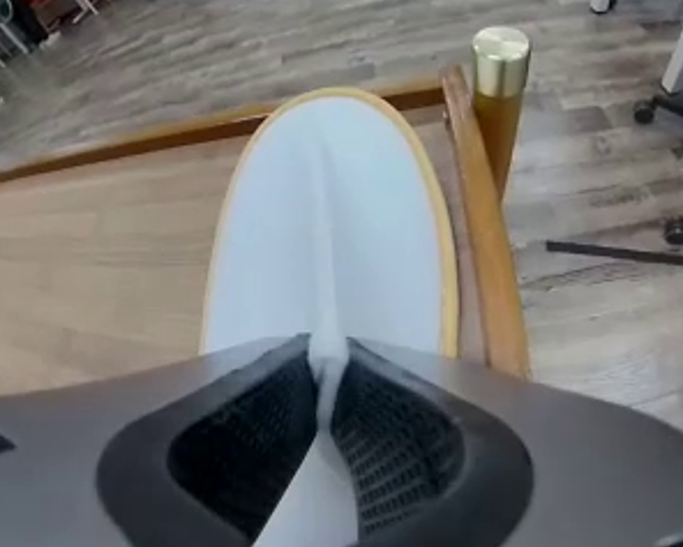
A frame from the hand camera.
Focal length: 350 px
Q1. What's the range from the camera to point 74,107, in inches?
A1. 69.5 inches, roughly.

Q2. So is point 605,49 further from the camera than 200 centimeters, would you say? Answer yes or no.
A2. no

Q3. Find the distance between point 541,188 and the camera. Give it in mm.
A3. That's 828 millimeters.

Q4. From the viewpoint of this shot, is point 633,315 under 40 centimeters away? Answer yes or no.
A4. no

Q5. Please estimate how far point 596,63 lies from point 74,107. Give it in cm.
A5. Just about 283.4 centimeters.

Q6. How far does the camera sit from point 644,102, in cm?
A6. Roughly 74.7 centimeters from the viewpoint.

